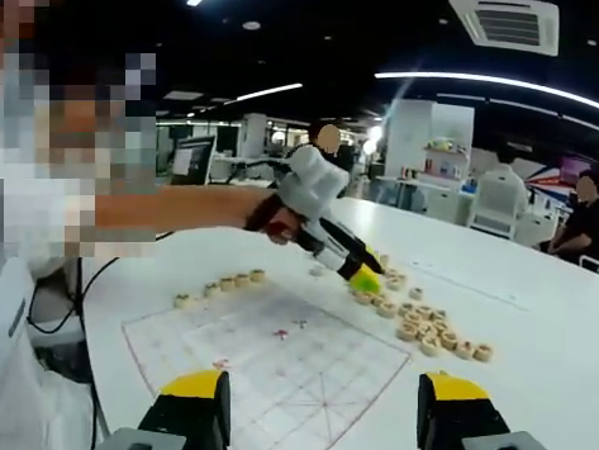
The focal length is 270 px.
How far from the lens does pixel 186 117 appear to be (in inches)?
209.37

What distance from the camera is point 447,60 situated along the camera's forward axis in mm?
2744

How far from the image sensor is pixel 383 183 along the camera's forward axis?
4.114 m

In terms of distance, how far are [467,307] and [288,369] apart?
0.320 metres

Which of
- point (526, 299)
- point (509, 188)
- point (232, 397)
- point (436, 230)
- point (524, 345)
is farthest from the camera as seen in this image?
point (509, 188)

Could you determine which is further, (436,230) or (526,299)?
(436,230)

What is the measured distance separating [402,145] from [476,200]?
2.953 metres

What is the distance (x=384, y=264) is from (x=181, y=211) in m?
0.397

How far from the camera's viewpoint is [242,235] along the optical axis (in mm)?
669

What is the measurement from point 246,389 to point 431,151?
14.056 ft

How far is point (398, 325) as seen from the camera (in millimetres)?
330

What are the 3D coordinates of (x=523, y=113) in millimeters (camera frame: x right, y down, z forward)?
(4409, -2441, 3609)

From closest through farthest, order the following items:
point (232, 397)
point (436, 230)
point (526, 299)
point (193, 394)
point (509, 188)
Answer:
point (193, 394) → point (232, 397) → point (526, 299) → point (436, 230) → point (509, 188)

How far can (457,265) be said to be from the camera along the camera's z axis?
0.547 metres

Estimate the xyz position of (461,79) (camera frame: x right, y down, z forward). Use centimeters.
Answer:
(263.9, -257.0, 341.0)

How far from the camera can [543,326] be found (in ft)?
0.948

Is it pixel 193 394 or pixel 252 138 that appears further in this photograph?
pixel 252 138

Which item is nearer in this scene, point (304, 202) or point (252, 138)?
point (304, 202)

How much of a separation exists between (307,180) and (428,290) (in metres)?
0.301

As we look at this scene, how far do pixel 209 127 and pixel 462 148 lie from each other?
16.173 feet

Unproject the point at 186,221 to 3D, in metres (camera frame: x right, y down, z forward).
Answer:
(-0.151, -0.007, 0.334)

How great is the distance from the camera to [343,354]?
0.904ft

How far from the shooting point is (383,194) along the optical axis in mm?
4068
